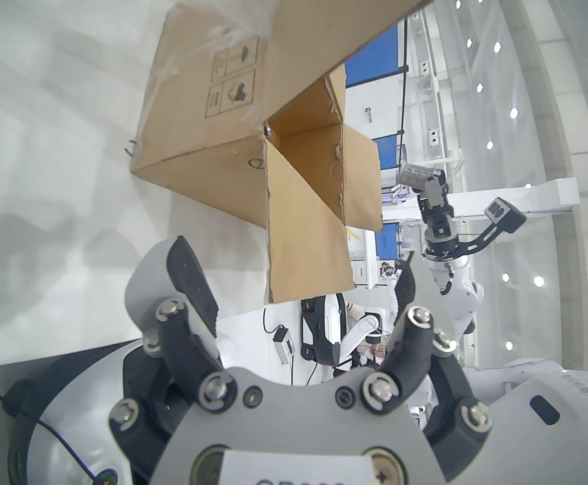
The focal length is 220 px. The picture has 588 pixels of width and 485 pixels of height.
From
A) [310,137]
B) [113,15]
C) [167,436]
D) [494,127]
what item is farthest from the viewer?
[494,127]

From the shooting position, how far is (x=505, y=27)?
3747mm

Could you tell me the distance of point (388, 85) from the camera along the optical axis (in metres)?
2.84

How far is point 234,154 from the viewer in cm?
18.3

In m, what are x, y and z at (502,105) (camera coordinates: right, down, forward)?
(4.342, -2.956, 4.321)

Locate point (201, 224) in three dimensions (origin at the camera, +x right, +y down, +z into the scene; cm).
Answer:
(-13.8, -2.5, 30.6)

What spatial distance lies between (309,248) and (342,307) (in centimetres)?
210.3

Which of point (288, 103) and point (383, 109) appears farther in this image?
point (383, 109)

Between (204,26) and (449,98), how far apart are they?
7138mm

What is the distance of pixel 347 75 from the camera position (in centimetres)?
273.2

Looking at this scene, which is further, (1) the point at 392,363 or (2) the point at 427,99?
(2) the point at 427,99

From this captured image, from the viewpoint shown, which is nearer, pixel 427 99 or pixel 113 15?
pixel 113 15

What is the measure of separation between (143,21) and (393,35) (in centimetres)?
299.2

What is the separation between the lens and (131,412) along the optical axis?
6.1 centimetres

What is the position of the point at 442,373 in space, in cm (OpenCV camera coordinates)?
(4.9, 4.6, 7.3)

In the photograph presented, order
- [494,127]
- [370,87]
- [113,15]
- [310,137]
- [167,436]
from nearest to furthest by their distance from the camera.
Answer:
[167,436] < [113,15] < [310,137] < [370,87] < [494,127]

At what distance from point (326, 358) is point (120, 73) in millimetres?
2179

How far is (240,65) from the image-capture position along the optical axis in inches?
7.05

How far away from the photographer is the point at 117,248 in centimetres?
20.9

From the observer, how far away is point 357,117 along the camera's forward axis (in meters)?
3.46

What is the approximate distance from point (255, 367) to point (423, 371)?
5.243ft

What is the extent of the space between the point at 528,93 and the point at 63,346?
20.983 ft

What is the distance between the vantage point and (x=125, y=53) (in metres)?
0.22
